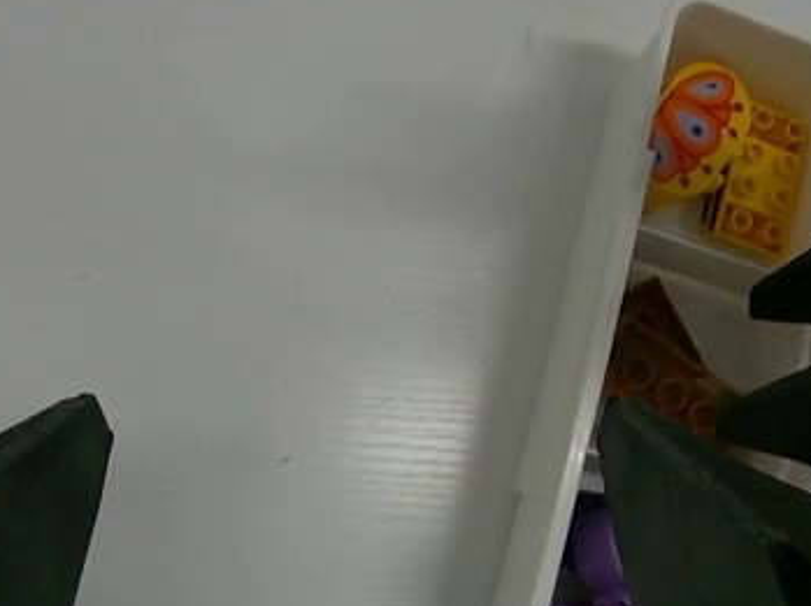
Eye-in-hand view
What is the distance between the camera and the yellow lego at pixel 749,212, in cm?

38.3 cm

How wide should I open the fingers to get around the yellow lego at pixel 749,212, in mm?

33 mm

